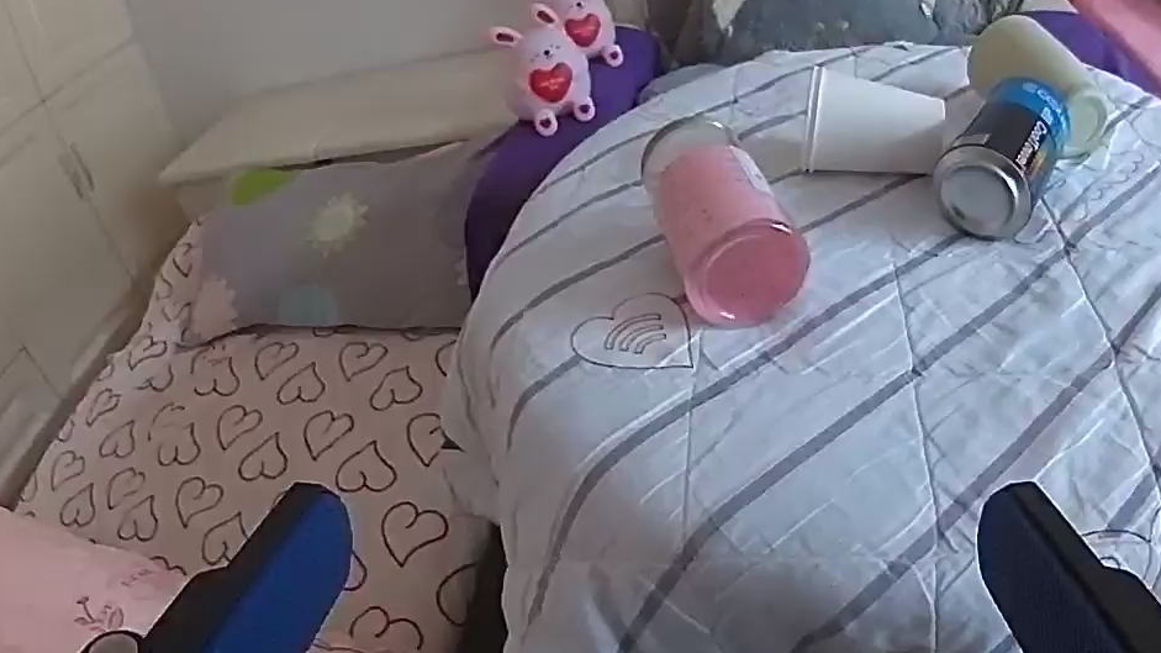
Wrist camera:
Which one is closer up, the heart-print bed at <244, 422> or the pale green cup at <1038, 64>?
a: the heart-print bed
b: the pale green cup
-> b
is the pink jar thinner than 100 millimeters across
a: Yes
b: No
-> a
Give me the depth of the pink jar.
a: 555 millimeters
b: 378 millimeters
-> b
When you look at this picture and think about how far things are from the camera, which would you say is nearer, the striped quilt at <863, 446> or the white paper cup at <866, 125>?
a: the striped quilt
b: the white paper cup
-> a
